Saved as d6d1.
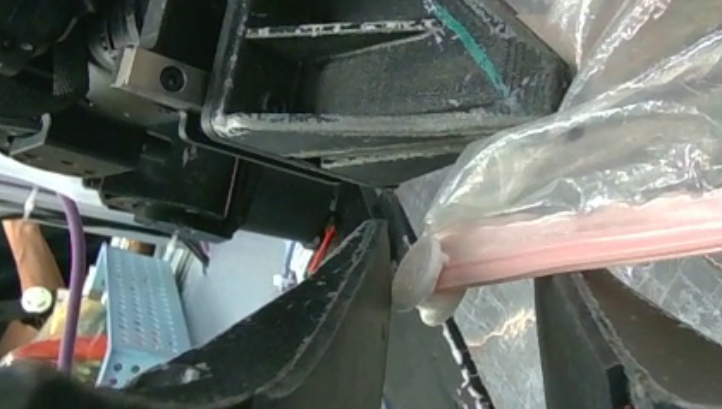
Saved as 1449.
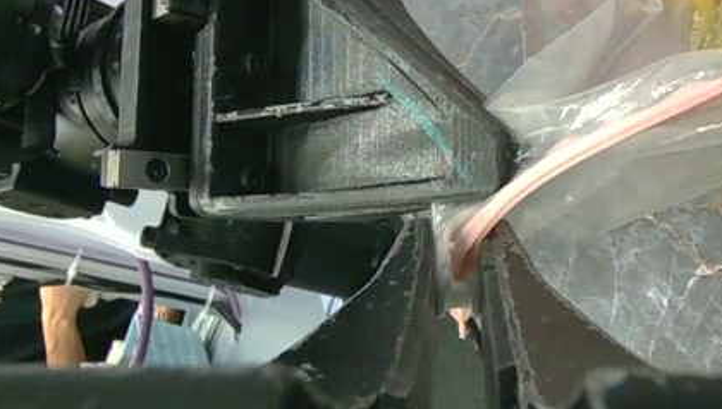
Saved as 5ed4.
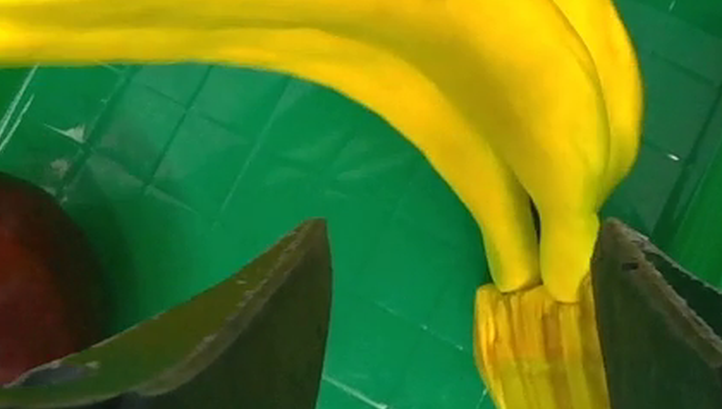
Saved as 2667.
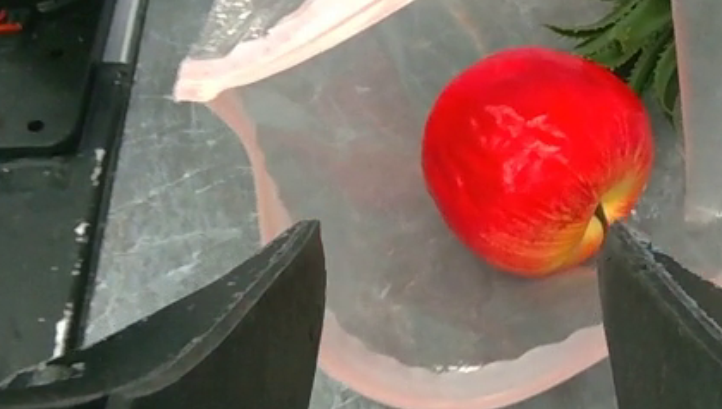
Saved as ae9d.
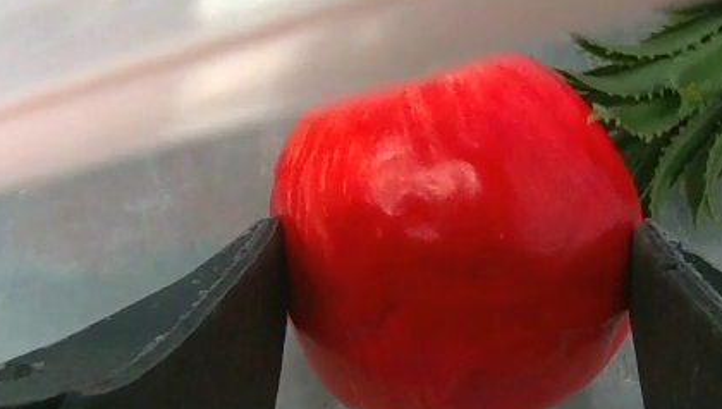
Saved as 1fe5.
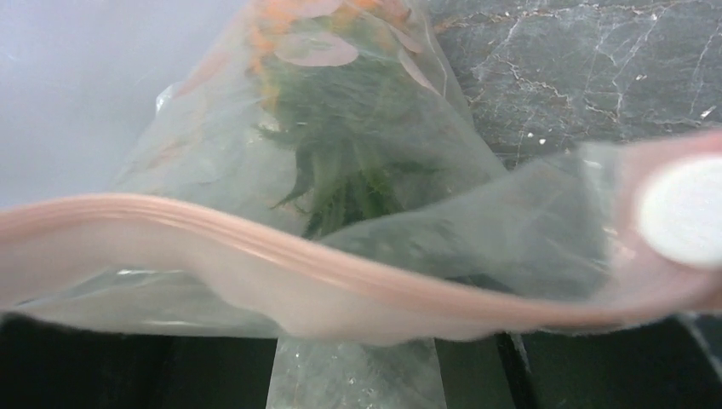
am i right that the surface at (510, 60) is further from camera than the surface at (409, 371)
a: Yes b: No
a
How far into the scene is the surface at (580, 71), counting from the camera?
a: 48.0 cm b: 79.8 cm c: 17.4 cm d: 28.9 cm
c
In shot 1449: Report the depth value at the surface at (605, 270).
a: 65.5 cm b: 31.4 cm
b
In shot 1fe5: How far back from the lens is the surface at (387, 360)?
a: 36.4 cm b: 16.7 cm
b
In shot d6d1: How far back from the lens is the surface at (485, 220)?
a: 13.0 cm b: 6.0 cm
a
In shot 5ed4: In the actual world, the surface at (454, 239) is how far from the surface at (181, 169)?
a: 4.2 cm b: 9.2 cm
b
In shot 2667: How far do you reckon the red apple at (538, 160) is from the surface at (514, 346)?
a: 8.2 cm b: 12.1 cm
a
